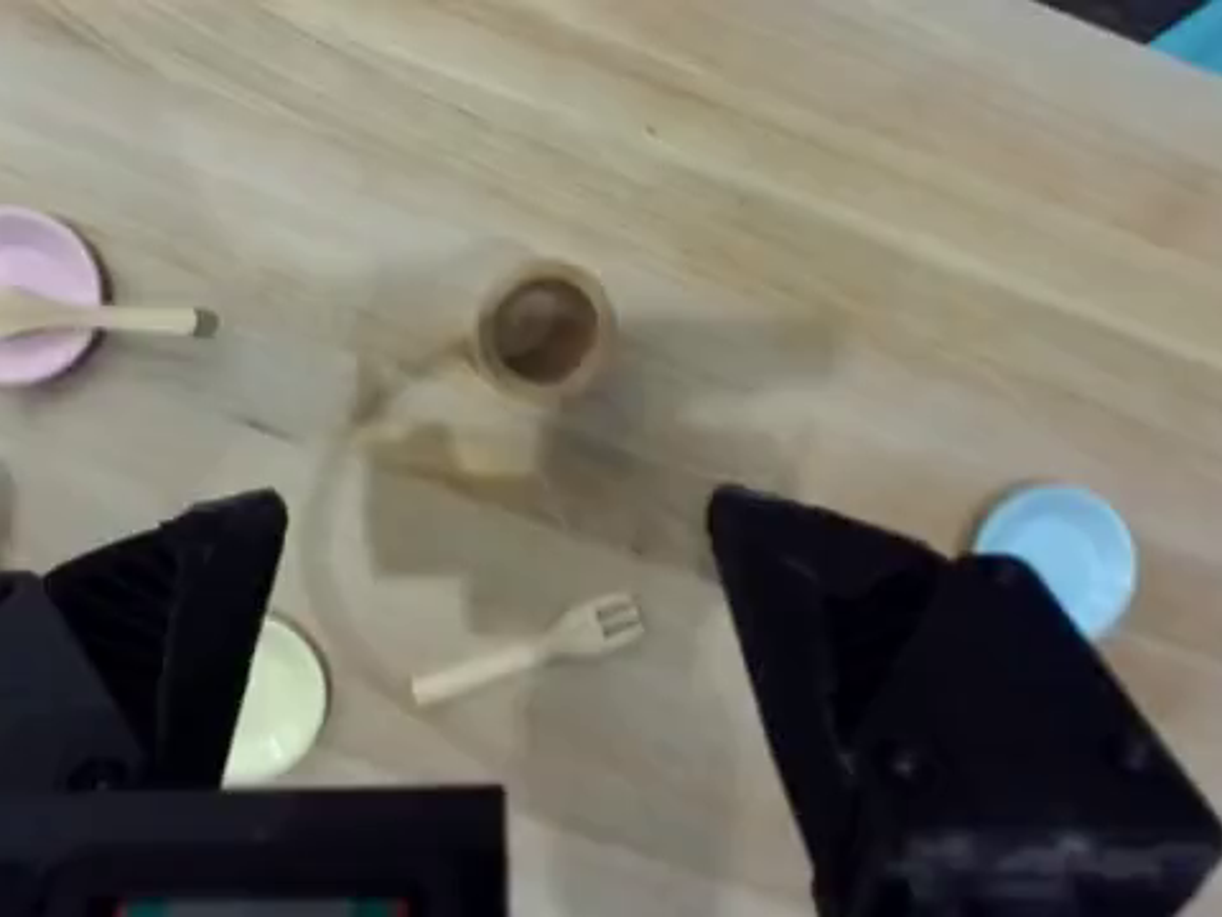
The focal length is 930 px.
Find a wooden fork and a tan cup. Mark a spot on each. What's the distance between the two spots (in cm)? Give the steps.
Wooden fork: at (530, 658), depth: about 43.8 cm
Tan cup: at (543, 327), depth: about 39.9 cm
Gap in the image plane: about 15.1 cm
Depth gap = 43.8 - 39.9 = 3.9 cm
Total distance = sqrt(gap in the image plane^2 + depth gap^2) = sqrt(15.1^2 + 3.9^2) = 15.6 cm
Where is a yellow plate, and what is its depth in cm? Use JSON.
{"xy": [281, 704], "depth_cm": 43.3}
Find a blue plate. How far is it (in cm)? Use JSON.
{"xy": [1055, 551], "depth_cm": 44.8}
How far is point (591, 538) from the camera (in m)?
0.442
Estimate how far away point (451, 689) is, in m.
0.435
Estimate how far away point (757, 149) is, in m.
0.439
